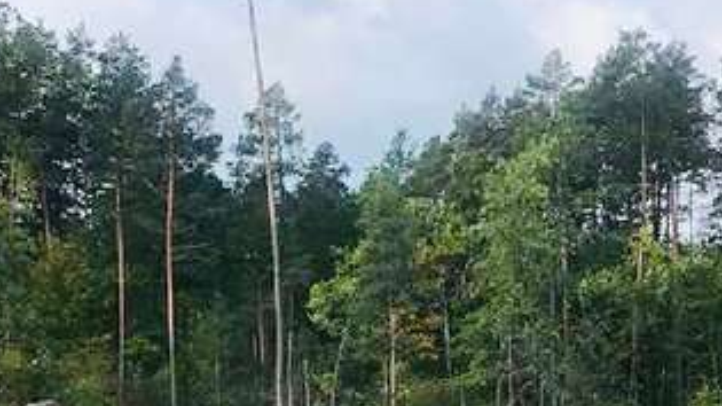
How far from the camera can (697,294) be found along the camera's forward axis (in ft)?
149

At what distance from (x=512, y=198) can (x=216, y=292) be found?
13.3m

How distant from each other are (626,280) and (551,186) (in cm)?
383

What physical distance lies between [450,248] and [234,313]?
9.37 meters

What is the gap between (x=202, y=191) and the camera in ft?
159

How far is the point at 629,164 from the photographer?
157 feet

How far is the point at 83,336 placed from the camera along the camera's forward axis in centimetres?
4444

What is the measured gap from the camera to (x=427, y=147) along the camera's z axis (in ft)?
171

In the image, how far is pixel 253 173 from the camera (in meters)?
54.8

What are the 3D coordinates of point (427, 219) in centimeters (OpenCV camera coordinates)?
(212, 51, 4326)

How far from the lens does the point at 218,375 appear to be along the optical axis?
47.5 metres

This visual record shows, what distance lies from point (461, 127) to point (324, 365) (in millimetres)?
10071

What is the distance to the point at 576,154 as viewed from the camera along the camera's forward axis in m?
42.8

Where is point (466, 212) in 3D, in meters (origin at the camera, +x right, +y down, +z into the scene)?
(3.63, 0.31, 46.70)

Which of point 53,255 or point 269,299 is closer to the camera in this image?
point 53,255

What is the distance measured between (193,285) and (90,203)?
451 centimetres

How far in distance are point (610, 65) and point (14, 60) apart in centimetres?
1946

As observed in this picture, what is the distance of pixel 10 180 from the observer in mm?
45548

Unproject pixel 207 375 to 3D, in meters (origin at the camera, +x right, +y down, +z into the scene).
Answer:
(-5.39, 6.07, 48.19)

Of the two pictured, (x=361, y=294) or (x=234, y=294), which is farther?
(x=234, y=294)
